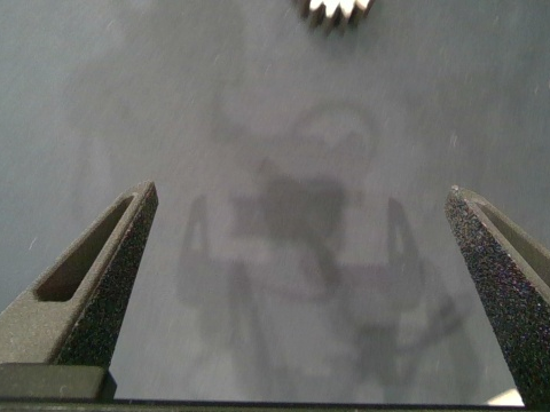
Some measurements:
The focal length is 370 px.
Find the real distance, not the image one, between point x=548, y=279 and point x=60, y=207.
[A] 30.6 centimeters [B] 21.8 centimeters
B
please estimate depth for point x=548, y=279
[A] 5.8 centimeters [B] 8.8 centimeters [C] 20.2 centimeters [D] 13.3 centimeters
B
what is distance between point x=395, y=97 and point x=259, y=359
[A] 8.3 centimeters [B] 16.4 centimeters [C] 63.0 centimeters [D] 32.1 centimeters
B
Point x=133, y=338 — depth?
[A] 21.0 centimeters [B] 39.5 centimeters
A
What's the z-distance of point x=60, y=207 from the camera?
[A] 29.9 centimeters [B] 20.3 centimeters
B
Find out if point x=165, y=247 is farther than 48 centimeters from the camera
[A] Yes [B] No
B
